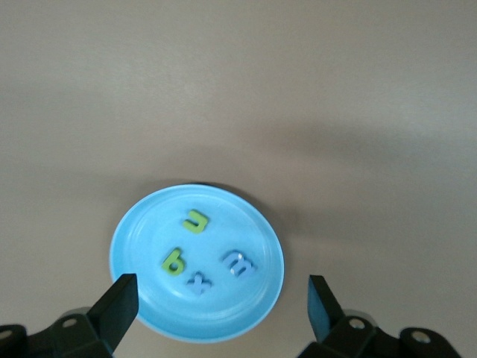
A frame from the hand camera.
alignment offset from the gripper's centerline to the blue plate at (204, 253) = left by 3 centimetres; down by 4 centimetres
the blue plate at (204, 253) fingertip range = 19 centimetres
